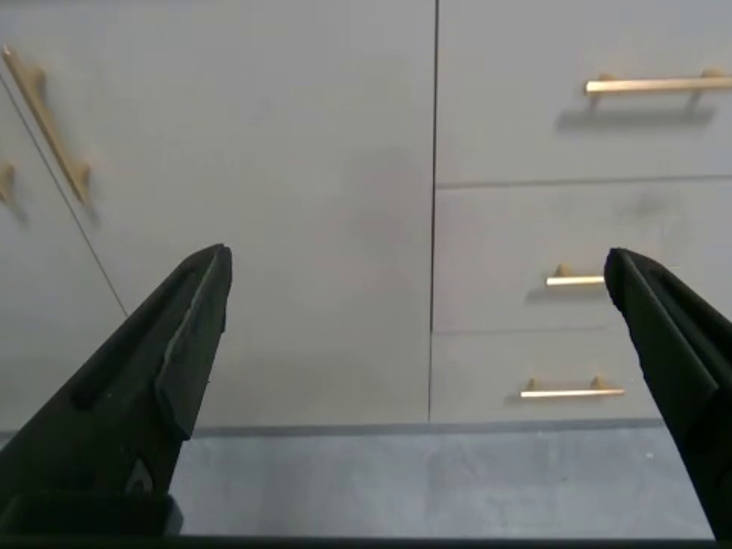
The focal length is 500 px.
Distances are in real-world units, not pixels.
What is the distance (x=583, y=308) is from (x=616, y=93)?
0.275 metres

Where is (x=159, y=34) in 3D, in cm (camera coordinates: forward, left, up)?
(41.3, 16.9, 19.7)

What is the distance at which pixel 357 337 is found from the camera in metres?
0.645

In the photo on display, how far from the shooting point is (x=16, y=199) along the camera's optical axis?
531 mm

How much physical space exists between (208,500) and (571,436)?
0.594 m

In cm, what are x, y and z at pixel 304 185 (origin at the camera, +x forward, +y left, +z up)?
(50.0, 6.0, 8.9)

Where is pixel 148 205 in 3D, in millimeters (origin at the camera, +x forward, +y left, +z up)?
(525, 224, 72)

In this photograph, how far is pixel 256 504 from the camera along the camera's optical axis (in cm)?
78.7

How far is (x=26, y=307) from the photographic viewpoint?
648mm

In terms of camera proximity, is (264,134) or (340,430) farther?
(340,430)

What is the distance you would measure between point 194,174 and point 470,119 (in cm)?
27.2

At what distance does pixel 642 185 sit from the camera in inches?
19.27

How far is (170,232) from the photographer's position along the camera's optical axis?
0.548 meters

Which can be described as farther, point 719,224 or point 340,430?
point 340,430

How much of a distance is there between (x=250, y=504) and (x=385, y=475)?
0.707 ft

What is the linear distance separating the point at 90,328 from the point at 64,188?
227 mm

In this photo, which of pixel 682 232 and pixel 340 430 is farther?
pixel 340 430

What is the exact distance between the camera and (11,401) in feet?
2.651

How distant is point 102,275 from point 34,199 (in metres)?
0.111

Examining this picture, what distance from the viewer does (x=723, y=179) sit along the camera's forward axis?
0.484 m

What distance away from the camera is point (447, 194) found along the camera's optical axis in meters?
0.500
